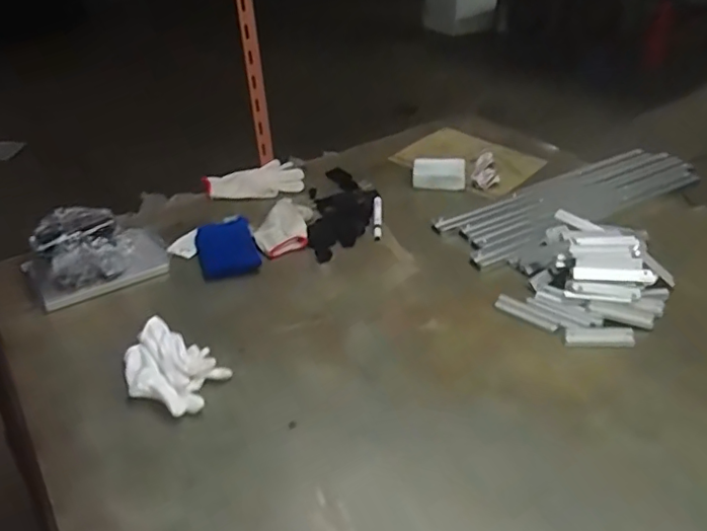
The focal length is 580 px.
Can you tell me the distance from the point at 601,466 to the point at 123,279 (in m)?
0.785

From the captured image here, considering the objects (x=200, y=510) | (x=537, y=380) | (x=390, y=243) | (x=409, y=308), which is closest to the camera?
(x=200, y=510)

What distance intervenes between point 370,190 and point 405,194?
0.076 m

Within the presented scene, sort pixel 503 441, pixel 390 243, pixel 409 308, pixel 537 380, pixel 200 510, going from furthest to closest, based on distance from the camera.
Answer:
pixel 390 243, pixel 409 308, pixel 537 380, pixel 503 441, pixel 200 510

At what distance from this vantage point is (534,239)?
105.5 cm

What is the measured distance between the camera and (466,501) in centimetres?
65.8

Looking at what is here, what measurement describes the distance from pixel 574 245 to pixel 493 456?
38.5 cm

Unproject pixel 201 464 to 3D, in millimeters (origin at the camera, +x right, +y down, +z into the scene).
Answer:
(-182, 238, 690)

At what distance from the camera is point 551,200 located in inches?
45.43

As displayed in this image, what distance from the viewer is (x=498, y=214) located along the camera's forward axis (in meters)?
1.117

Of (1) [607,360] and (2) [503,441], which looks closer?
(2) [503,441]

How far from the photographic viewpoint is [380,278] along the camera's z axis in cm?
99.4

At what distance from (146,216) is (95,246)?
251 mm

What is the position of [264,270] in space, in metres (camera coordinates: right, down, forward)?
(-0.160, 0.008, 1.040)

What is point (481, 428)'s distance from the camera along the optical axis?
0.743 meters

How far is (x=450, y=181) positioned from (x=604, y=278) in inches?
16.97

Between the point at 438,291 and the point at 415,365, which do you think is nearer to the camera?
the point at 415,365

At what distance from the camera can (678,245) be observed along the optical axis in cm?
102.2

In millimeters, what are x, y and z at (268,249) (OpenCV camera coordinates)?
(-156, -29, 1066)

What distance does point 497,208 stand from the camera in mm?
1136

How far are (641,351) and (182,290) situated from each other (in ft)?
2.445

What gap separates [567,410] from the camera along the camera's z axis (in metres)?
0.752

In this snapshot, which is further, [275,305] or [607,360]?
[275,305]
